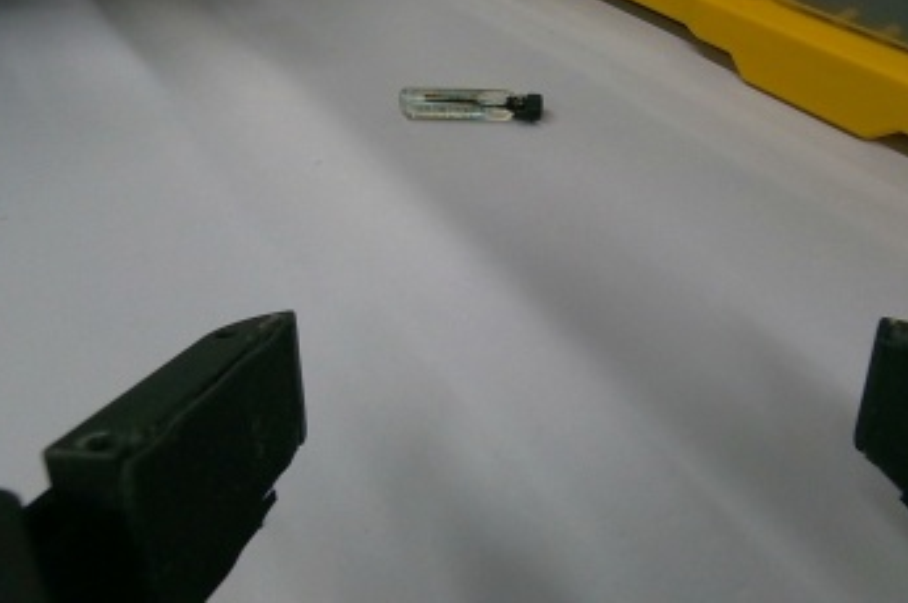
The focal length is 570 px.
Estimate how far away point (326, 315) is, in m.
0.162
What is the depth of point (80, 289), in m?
0.175
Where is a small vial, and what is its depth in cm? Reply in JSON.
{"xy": [431, 103], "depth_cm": 20.8}
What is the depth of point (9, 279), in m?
0.179
